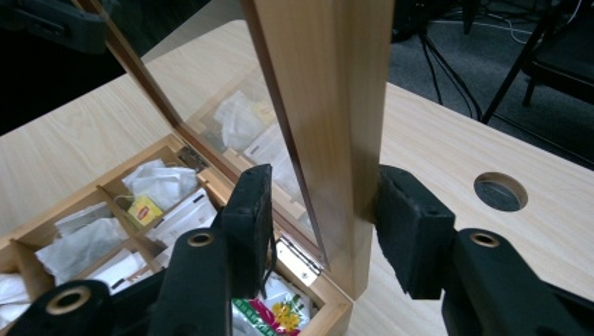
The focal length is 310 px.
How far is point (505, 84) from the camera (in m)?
0.933
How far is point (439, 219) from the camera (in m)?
0.069
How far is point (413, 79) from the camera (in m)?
1.440
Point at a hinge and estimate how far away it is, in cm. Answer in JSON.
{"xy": [306, 269], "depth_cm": 20.5}
